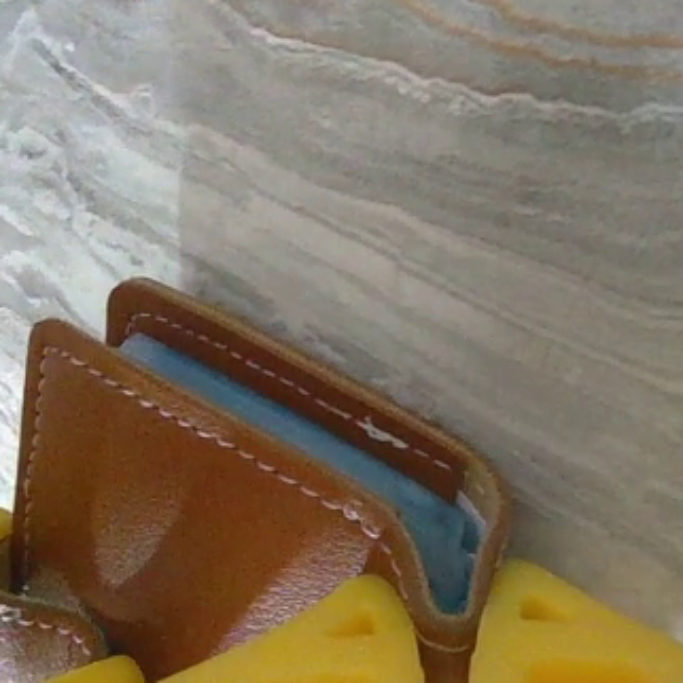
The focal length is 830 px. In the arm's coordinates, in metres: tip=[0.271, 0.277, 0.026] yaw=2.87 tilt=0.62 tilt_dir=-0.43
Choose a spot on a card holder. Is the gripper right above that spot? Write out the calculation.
Card holder: pixel (181, 527)
Where the gripper would land: (506, 557)
Error right in the picture ~ -0.033 m
Error up in the picture ~ 0.004 m
Picture right, in the arm's axes = (cos(yaw), sin(yaw)) = (cos(2.87), sin(2.87)) = (-0.963, 0.268)
Picture up, in the arm's axes = (-sin(yaw), cos(yaw)) = (-0.268, -0.963)
Move = error right * picture right + error up * picture up = -0.033 * (-0.963, 0.268) + 0.004 * (-0.268, -0.963) = (0.031, -0.013) m
Goal = tip + move = (0.271, 0.277) + (0.031, -0.013) = (0.302, 0.264) m
Length of the move = sqrt(0.031**2 + (-0.013)**2) = 0.034 m
Lined up (within 0.02 m)? 0.034 >= 0.02, so no
